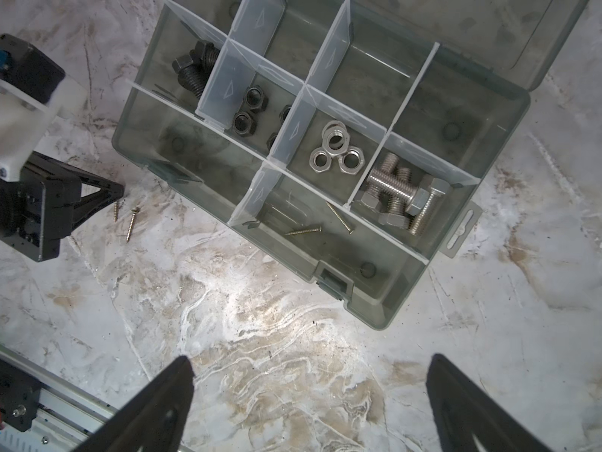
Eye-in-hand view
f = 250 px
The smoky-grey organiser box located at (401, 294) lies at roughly 20.3 centimeters from the camera.
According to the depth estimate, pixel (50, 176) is 20.6 centimeters from the camera.
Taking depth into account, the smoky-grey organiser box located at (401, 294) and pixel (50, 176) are 29.1 centimeters apart.
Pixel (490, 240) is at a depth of 22.3 centimeters.
